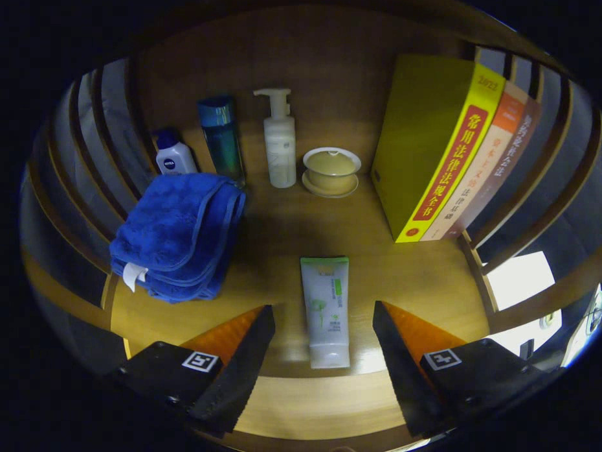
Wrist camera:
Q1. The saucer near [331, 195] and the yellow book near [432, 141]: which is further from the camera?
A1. the saucer

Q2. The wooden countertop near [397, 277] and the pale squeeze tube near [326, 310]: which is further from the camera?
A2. the wooden countertop

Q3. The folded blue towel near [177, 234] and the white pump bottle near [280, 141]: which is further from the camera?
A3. the white pump bottle

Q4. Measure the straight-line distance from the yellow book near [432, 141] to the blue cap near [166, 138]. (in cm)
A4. 37.1 centimeters

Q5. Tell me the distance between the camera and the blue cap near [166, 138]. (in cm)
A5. 23.7 centimeters

